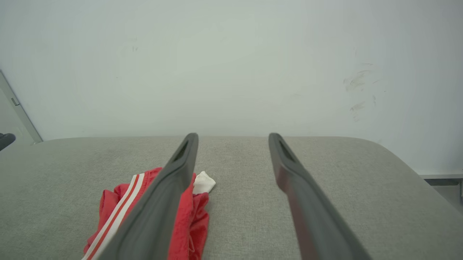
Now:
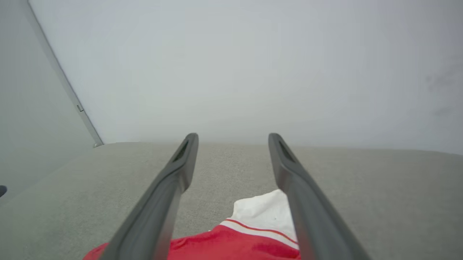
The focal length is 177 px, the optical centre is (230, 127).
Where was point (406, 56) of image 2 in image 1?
[331, 61]
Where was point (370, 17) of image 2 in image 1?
[303, 27]
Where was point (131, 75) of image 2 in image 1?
[78, 66]
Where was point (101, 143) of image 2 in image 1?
[40, 140]
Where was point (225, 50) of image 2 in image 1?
[179, 46]
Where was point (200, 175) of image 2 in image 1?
[152, 162]
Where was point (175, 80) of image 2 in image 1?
[128, 73]
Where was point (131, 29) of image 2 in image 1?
[79, 16]
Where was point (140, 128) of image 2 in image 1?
[88, 123]
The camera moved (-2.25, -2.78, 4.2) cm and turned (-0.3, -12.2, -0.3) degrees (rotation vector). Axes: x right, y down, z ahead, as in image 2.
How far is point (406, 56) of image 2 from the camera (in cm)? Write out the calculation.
In image 1: (331, 61)
Lens distortion: too large to triangulate
Depth by eye ≈ 43.6 cm
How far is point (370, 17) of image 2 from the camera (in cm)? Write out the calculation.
In image 1: (303, 27)
Lens distortion: too large to triangulate
Depth by eye ≈ 42.4 cm
